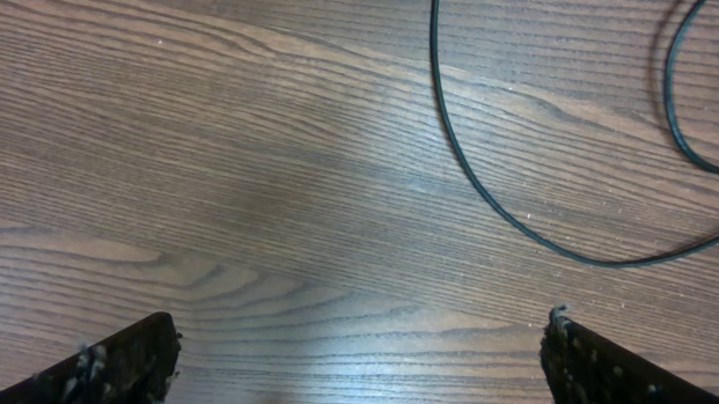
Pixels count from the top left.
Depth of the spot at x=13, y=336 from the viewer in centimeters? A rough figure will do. Roughly 27 cm.
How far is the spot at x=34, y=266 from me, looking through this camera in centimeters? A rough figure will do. Roughly 26 cm.
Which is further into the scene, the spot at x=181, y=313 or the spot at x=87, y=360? The spot at x=181, y=313.
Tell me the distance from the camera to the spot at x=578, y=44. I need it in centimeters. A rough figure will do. Roughly 25 cm.
